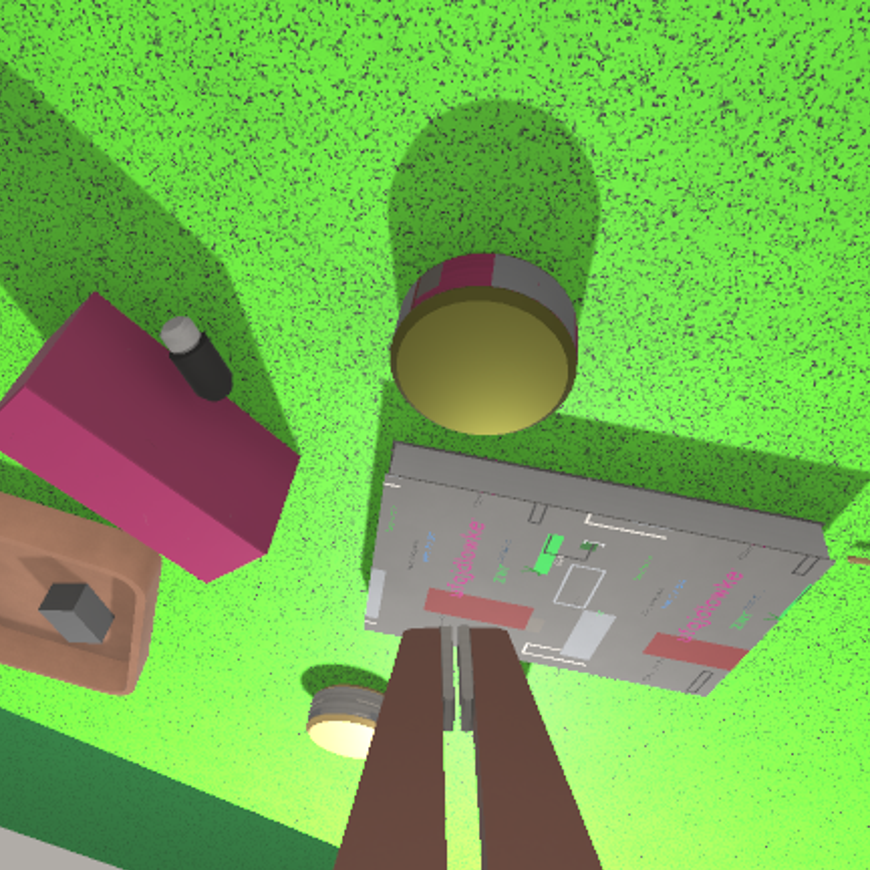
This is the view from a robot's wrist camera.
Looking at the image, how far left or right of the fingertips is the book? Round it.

4 inches right.

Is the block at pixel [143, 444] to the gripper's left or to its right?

Left.

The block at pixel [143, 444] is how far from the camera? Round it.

14 inches.

